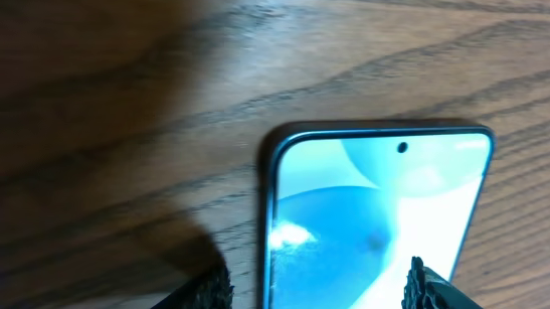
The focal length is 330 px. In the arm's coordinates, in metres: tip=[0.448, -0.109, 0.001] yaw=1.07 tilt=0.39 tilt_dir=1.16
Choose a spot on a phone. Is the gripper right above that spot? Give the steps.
Phone: at (371, 183)
Where the gripper would land: (312, 269)
Gap right in the picture ≈ 0.019 m
Gap up in the picture ≈ 0.026 m
Picture right, in the arm's axes = (cos(yaw), sin(yaw)) = (cos(1.07), sin(1.07)) = (0.480, 0.877)
Picture up, in the arm's axes = (-sin(yaw), cos(yaw)) = (-0.877, 0.480)
Move = gap right × picture right + gap up × picture up = 0.019 × (0.480, 0.877) + 0.026 × (-0.877, 0.480) = (-0.014, 0.029) m
New position = tip + move = (0.448, -0.109) + (-0.014, 0.029) = (0.434, -0.080) m
Length of the move = √((-0.014)² + 0.029²) = 0.032 m
Lined up (within 0.02 m)? 0.032 ≥ 0.02, so no
